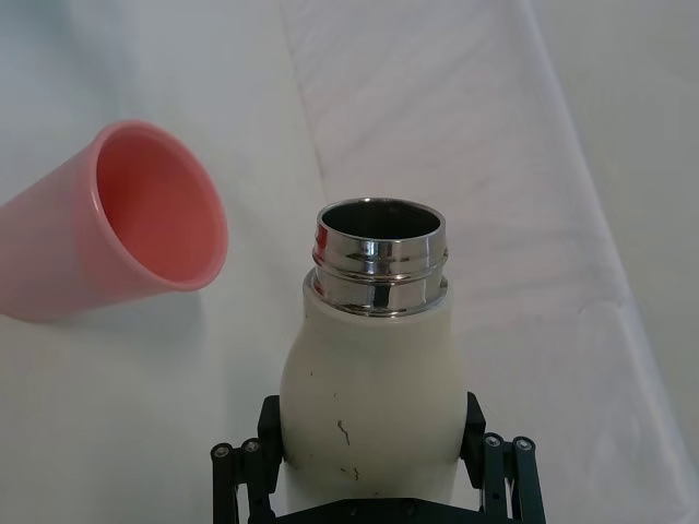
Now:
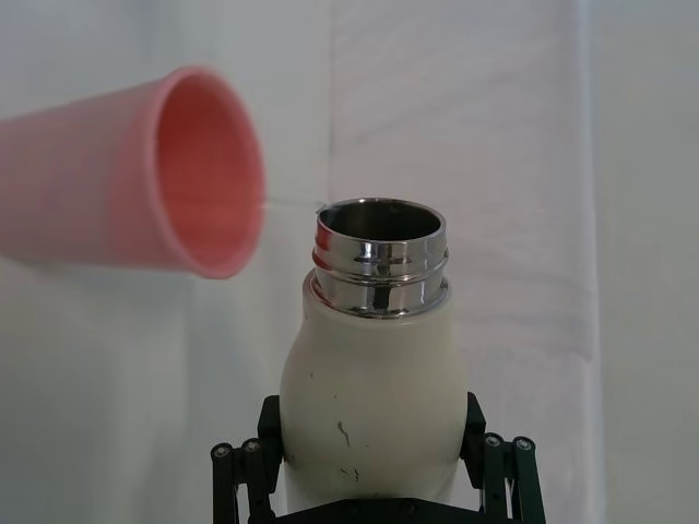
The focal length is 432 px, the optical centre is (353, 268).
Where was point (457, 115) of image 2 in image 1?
[426, 105]
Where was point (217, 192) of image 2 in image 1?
[182, 222]
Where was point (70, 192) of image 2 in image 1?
[47, 245]
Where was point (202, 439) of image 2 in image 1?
hidden
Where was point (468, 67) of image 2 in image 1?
[424, 58]
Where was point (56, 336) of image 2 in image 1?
[80, 377]
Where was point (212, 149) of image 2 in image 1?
[168, 186]
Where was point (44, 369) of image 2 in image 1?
[75, 405]
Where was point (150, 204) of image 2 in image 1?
[103, 235]
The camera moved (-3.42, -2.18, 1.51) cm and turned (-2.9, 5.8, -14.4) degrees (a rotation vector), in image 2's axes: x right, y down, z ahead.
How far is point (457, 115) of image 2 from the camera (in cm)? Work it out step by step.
In image 1: (426, 105)
Lens distortion: small
With the camera's turn undone = (426, 105) rotated by (2.9, -5.8, 14.4) degrees = (424, 101)
Shift in x = 424 − 457 = -33 px
Pixels from centre = 424 − 353 = 71 px
Depth = (focal length × move right − pixels from centre × move ahead) / shift = (432 × (-3.42) − 71 × 1.51) / (-33) = (-1477.44 − 107.21) / (-33) = -1584.65 / (-33) = 48.0 cm
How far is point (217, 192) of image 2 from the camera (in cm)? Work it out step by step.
In image 1: (182, 222)
Lens distortion: small
With the camera's turn undone = (182, 222) rotated by (2.9, -5.8, 14.4) degrees = (149, 148)
Shift in x = 149 − 217 = -68 px
Pixels from centre = 149 − 353 = -204 px
Depth = (focal length × move right − pixels from centre × move ahead) / shift = (432 × (-3.42) − (-204) × 1.51) / (-68) = (-1477.44 − (-308.04)) / (-68) = -1169.4 / (-68) = 17.2 cm
